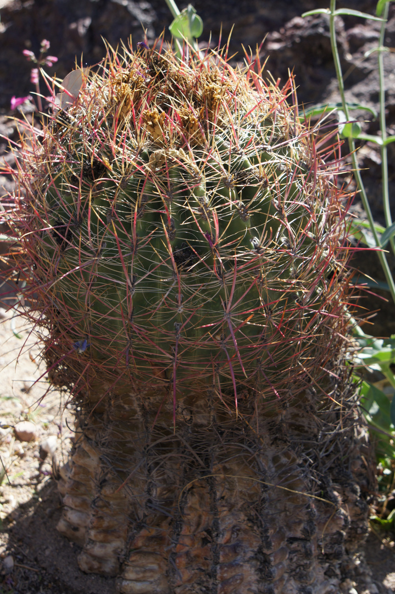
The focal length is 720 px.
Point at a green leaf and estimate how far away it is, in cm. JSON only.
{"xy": [335, 108], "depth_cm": 69.7}
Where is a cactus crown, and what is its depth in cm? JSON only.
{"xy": [184, 232], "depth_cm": 53.8}
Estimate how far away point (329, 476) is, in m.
0.654
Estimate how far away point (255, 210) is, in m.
0.548
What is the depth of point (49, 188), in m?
0.594
